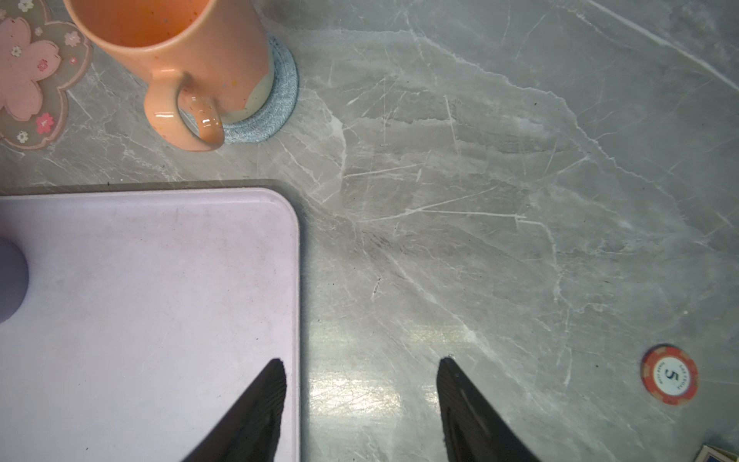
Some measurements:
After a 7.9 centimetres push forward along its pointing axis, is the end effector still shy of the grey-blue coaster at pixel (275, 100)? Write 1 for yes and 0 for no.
1

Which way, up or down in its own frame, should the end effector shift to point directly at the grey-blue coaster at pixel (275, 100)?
up

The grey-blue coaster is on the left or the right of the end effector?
left

